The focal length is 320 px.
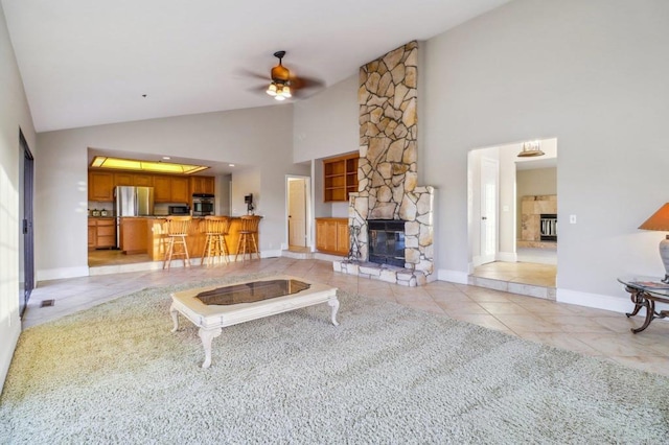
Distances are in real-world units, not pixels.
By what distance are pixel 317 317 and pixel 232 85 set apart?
13.2 feet

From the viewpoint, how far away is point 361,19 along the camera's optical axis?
425cm

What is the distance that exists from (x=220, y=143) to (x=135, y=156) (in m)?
1.65

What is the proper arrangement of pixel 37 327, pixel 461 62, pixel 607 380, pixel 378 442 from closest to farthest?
1. pixel 378 442
2. pixel 607 380
3. pixel 37 327
4. pixel 461 62

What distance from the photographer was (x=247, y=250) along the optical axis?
7777 mm

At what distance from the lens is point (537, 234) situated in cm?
926

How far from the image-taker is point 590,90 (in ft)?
12.2

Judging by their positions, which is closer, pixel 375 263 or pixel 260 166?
pixel 375 263

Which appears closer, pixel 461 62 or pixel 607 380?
pixel 607 380

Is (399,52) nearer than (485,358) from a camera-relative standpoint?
No

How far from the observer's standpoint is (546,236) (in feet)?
30.1

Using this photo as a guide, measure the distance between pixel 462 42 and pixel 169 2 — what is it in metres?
4.15

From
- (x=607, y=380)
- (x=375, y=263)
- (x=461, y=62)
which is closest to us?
(x=607, y=380)

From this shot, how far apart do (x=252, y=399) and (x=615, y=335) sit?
324cm

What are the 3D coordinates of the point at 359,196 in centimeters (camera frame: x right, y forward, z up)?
(48, 622, 50)

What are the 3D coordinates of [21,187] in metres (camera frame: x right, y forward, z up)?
(-3.66, 3.71, 0.41)

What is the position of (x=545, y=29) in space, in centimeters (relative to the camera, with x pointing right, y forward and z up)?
(268, 405, 246)

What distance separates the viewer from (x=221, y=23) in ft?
10.8

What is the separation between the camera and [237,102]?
6.46 m

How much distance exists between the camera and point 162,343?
2.74 m

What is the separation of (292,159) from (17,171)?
18.9 feet

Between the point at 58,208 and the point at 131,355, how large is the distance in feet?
13.9

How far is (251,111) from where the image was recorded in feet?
24.6
